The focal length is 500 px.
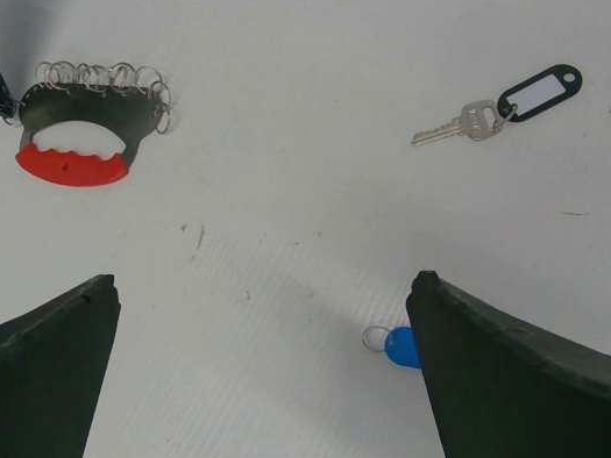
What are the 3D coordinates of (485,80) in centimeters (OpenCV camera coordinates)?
(11.1, -9.2, 31.9)

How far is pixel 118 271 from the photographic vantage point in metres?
0.366

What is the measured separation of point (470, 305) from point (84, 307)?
9.0 centimetres

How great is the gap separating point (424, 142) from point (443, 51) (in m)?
0.063

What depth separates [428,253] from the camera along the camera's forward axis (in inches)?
12.05

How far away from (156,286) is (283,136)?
14.0cm

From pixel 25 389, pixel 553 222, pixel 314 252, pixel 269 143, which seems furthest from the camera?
pixel 269 143

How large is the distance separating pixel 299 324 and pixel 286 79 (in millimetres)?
174

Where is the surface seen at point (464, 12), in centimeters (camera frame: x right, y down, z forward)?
(10.3, -14.1, 33.3)

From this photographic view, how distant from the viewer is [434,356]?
0.429 feet

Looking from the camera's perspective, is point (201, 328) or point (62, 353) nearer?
point (62, 353)

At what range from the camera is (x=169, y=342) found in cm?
34.1

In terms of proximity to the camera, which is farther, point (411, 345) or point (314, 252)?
point (314, 252)

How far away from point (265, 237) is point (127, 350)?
12.8 centimetres

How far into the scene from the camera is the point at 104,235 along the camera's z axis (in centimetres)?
37.6

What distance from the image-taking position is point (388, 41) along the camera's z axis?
0.344m

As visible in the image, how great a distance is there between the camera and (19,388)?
0.087 meters

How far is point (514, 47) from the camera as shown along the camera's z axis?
31.9 centimetres

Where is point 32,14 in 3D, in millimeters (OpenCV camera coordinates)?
(-262, -206, 457)

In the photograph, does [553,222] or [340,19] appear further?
[340,19]

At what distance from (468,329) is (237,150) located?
275mm

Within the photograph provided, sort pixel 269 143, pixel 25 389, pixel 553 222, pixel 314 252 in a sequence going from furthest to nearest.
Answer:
pixel 269 143
pixel 314 252
pixel 553 222
pixel 25 389

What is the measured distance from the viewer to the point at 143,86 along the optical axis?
39.8 cm
